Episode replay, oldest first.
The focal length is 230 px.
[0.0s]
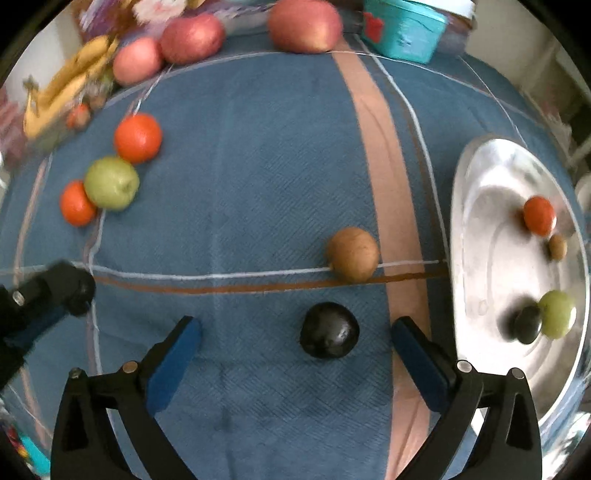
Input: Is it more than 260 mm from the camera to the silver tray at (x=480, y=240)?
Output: No.
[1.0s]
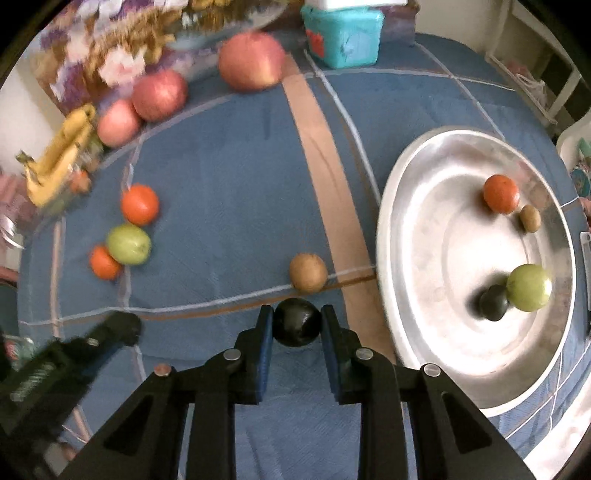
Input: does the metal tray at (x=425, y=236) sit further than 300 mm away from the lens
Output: No.
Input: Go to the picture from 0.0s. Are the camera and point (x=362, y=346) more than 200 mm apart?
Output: No.
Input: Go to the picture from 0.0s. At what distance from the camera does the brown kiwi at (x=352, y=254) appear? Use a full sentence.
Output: The camera sees the brown kiwi at (x=352, y=254) at a depth of 96 mm.
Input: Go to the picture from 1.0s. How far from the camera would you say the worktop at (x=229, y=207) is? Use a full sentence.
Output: The camera sees the worktop at (x=229, y=207) at a depth of 170 mm.
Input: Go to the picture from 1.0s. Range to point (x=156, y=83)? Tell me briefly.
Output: In camera coordinates, point (x=156, y=83) has a depth of 168 mm.
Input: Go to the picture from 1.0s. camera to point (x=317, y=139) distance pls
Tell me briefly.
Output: From the lens, point (x=317, y=139) is about 170 mm away.
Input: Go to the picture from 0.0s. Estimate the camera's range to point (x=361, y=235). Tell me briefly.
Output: In camera coordinates, point (x=361, y=235) has a depth of 98 mm.
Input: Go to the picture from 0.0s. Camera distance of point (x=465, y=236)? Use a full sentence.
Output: The distance from the camera to point (x=465, y=236) comes out to 116 mm.
